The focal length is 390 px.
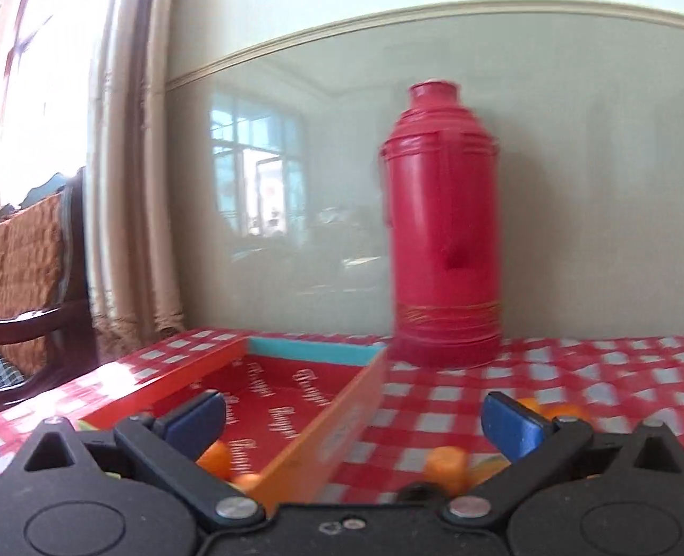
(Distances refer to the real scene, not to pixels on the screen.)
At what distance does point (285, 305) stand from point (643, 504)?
699mm

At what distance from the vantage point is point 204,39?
0.74 m

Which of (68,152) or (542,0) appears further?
(68,152)

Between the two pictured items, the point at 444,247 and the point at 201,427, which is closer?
the point at 201,427

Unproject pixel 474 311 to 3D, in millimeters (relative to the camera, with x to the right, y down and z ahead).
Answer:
(160, 39, 461)

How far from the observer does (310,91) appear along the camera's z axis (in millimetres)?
654

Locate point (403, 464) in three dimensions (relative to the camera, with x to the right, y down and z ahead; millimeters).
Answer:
(47, 144, 280)

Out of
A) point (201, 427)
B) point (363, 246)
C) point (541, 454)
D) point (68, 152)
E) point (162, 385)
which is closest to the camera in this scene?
point (541, 454)

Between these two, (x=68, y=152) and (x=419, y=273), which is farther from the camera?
(x=68, y=152)

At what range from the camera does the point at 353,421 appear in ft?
0.99

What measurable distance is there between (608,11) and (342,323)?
2.396 ft

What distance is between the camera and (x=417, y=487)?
216mm

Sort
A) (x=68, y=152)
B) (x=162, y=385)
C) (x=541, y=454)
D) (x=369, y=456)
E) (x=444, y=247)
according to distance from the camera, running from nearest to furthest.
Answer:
(x=541, y=454), (x=369, y=456), (x=162, y=385), (x=444, y=247), (x=68, y=152)

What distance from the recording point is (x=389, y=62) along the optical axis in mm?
594

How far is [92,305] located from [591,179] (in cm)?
94.5

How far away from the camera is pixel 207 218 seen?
0.77 m

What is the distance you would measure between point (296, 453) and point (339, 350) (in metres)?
0.19

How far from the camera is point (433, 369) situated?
46.6 cm

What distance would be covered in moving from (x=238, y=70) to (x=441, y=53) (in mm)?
399

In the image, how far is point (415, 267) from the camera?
476mm

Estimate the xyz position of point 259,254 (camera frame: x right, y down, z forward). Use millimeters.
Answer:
(-154, -45, 732)

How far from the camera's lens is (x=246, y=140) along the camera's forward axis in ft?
2.34

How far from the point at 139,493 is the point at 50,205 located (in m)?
1.06
